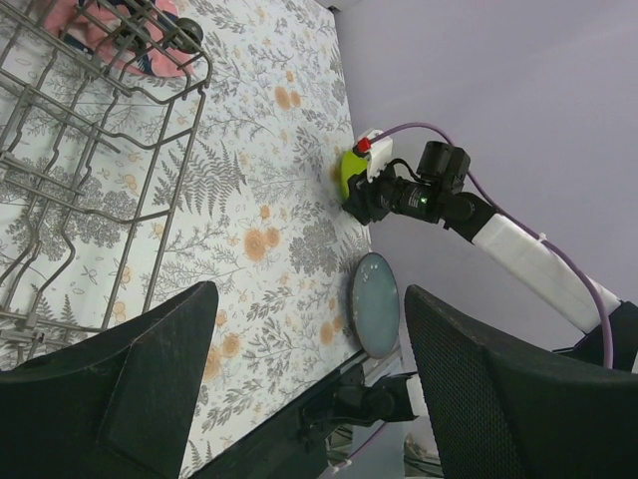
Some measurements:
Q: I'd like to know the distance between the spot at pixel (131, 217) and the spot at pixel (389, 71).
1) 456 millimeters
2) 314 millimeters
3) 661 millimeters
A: 3)
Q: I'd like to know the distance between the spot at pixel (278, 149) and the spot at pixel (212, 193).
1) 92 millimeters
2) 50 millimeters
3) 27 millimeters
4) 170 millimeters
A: 4)
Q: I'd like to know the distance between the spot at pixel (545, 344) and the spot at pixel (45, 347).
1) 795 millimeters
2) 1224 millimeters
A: 1)
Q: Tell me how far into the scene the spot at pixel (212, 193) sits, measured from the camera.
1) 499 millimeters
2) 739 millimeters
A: 1)
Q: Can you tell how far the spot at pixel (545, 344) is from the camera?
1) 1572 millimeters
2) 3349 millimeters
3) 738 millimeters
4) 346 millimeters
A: 3)
